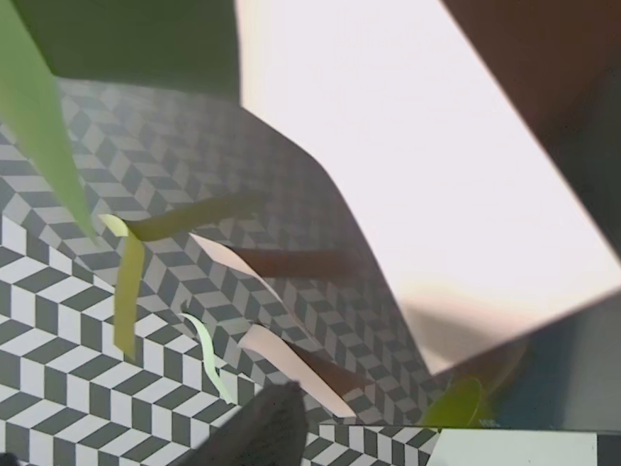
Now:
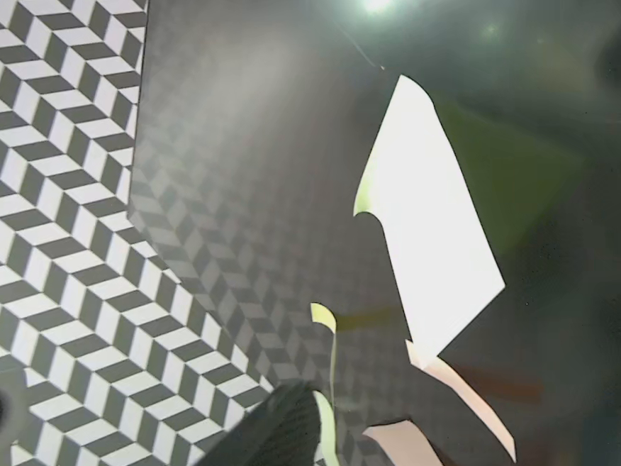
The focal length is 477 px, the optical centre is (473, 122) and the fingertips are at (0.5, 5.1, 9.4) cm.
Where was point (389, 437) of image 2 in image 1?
[261, 345]
